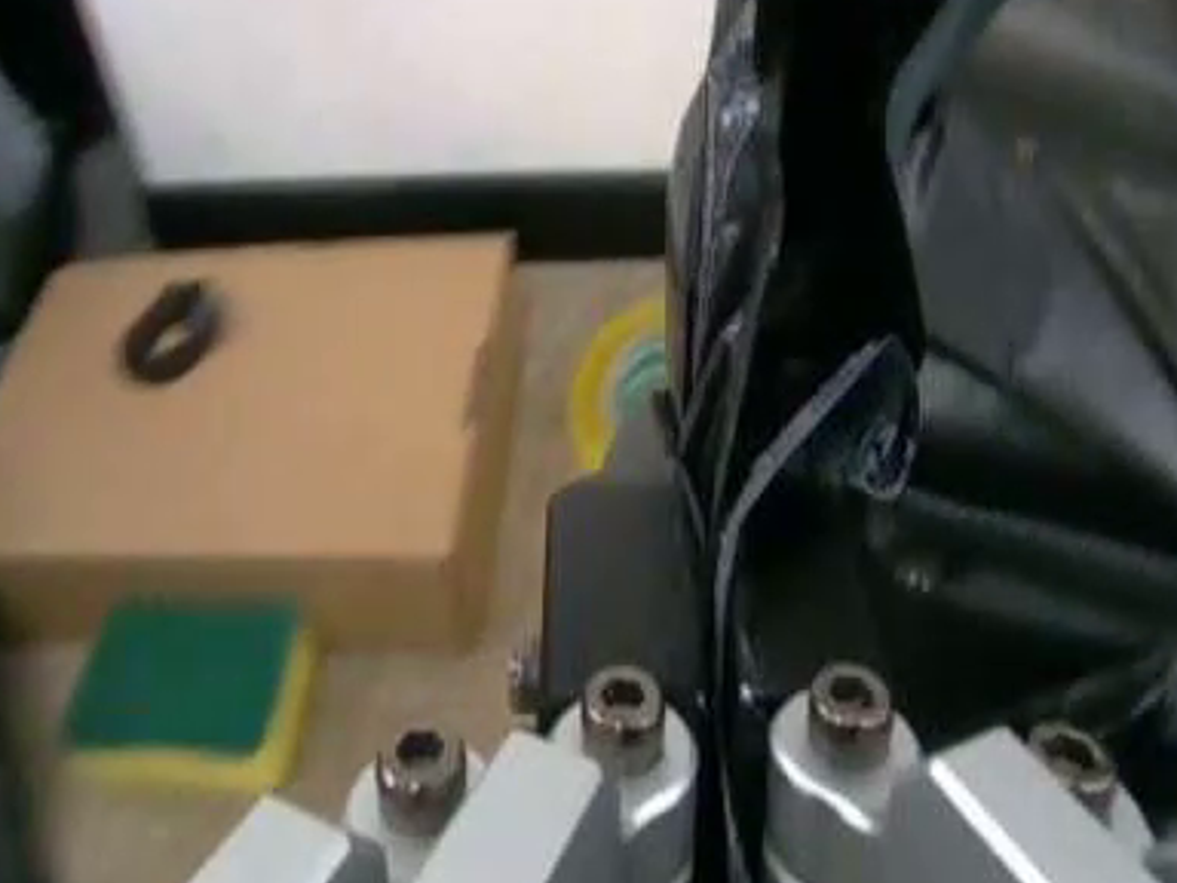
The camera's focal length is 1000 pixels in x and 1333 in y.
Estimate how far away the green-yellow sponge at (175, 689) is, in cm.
50.2
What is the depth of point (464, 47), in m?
0.599
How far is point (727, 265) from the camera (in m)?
0.119
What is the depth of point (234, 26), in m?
0.616
